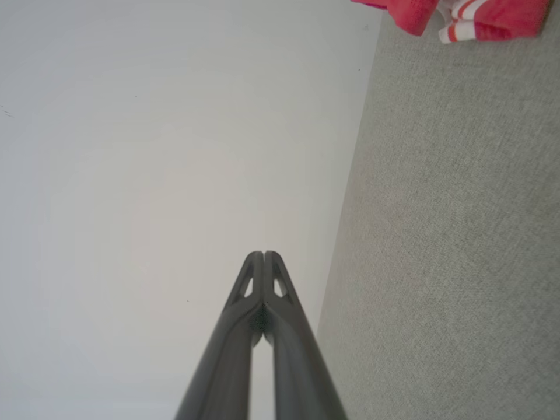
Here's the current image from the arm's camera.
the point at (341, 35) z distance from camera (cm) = 47
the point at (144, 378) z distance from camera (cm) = 69
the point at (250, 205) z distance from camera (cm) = 55
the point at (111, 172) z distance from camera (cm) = 48
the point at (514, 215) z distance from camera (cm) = 14
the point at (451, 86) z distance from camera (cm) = 18
